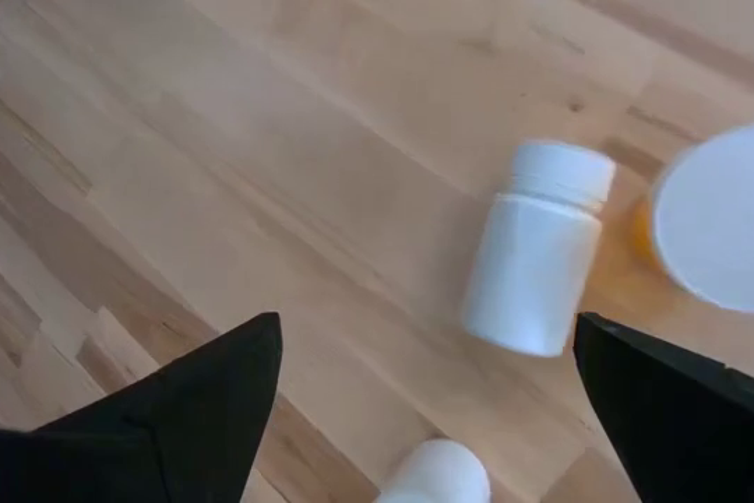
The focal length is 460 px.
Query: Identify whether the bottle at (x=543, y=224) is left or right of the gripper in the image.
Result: right
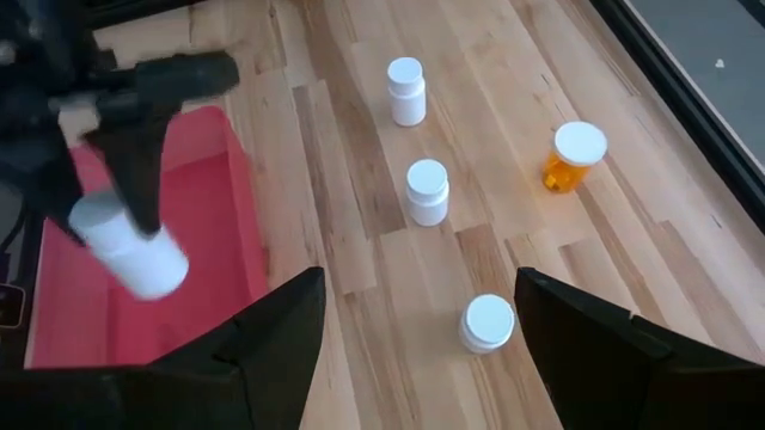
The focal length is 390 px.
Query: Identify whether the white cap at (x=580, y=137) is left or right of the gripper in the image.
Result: right
